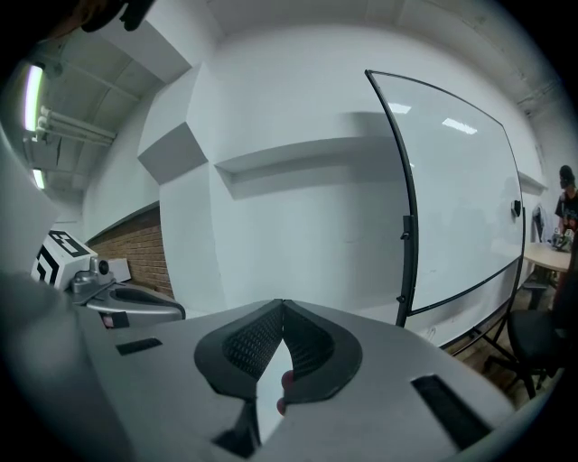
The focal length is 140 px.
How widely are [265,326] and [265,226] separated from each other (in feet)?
2.020

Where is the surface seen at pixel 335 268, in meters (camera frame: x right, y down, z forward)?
(0.239, 0.177, 0.640)

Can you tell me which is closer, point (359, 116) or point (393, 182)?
point (359, 116)

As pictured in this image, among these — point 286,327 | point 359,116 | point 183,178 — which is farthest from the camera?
point 183,178

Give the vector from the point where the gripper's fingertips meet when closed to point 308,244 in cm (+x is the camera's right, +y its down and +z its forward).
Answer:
(11.1, 0.7, 54.9)

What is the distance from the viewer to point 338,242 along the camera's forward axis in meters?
0.630

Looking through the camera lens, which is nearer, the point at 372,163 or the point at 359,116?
the point at 359,116

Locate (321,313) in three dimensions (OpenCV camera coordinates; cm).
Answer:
(2.3, 5.5, 8.4)

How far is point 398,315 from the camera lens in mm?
334

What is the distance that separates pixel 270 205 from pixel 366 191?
0.476 metres

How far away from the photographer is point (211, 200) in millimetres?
541

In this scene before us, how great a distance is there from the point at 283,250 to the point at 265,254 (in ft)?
0.323

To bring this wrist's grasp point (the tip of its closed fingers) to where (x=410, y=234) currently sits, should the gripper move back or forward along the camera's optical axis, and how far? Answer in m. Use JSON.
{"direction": "forward", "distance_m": 0.201}

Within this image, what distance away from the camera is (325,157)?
1.994 ft

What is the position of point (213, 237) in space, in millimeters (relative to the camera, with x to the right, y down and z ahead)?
(-312, 21, 538)

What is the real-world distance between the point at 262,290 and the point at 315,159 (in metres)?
0.742

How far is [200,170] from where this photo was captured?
20.94 inches

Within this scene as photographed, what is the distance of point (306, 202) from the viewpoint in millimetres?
642

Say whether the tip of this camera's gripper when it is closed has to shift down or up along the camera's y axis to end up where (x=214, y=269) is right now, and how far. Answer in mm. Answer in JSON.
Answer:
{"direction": "down", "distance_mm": 108}

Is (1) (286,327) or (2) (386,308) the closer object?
(1) (286,327)

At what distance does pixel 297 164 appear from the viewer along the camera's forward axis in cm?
63.5

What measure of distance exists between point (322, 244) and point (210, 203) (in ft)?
1.783

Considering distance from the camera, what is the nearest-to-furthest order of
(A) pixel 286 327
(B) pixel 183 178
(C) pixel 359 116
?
1. (A) pixel 286 327
2. (C) pixel 359 116
3. (B) pixel 183 178

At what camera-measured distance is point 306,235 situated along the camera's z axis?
65.3 cm

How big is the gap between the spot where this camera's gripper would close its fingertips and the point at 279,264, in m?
0.593

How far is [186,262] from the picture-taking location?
57.8 cm

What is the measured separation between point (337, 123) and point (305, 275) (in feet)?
2.320
